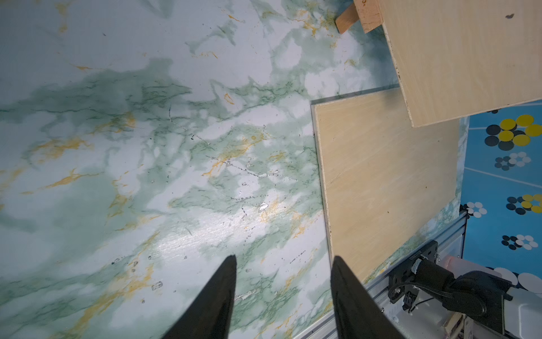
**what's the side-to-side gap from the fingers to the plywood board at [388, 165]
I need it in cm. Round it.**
Right 20 cm.

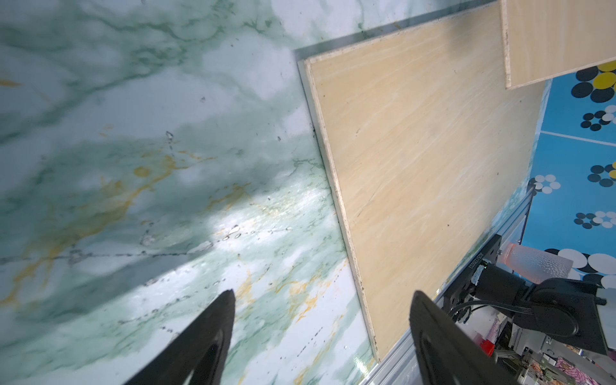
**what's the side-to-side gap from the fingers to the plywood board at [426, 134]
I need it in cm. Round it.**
Right 10 cm.

